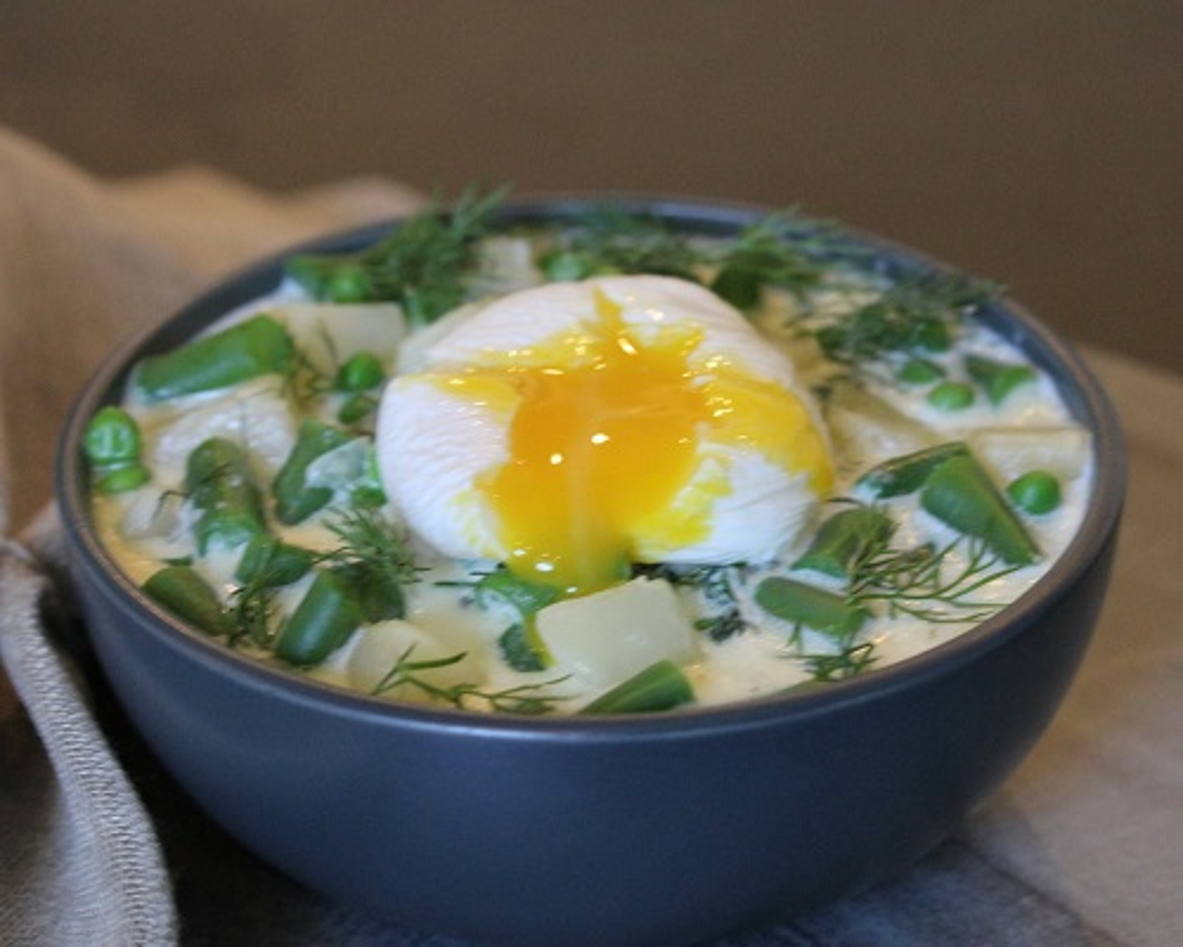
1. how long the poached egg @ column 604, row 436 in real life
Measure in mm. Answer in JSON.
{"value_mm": 64}
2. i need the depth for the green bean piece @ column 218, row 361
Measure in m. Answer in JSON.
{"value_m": 0.389}
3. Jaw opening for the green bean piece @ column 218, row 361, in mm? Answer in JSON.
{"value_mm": 9}
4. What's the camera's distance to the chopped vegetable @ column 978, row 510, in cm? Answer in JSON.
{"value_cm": 34.4}
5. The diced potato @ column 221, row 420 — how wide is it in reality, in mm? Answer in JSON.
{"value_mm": 14}
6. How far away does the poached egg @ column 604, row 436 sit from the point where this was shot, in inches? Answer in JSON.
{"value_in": 13.4}
